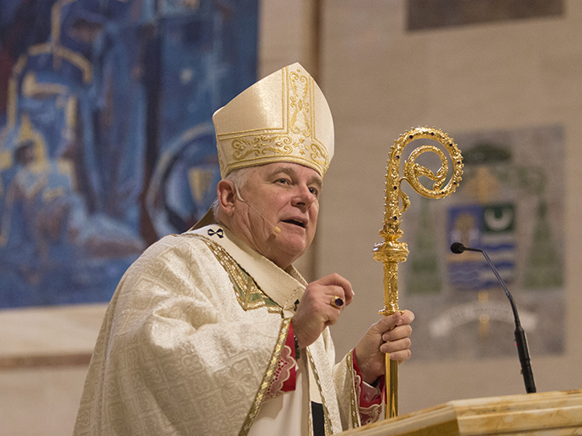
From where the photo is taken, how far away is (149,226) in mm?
15382

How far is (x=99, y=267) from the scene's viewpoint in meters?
15.6

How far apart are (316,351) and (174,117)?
8957 millimetres

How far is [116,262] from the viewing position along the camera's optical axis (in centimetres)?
1556

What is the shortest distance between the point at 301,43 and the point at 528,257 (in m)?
2.85

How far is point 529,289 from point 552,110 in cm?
147

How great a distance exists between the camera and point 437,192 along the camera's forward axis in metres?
6.26

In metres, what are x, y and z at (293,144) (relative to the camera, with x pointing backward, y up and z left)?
(-6.95, 0.29, -0.01)

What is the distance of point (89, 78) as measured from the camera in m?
16.3

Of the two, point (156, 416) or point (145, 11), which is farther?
point (145, 11)

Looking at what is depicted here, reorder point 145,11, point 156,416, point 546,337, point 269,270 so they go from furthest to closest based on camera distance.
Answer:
point 145,11 → point 546,337 → point 269,270 → point 156,416

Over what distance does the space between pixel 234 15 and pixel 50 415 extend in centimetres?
376

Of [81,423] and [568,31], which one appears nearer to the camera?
[81,423]

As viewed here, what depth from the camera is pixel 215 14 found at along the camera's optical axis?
50.8ft

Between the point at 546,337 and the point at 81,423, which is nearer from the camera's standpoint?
the point at 81,423

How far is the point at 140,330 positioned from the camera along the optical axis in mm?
5528

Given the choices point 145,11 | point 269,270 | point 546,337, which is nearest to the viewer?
point 269,270

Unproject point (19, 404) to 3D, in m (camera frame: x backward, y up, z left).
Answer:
(-14.97, -1.58, 2.30)

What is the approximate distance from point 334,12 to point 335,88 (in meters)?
0.76

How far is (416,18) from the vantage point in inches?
572

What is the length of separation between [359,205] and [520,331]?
887cm

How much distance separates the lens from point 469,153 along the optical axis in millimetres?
13745

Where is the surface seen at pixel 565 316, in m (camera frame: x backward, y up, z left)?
(-12.80, -0.71, -1.98)
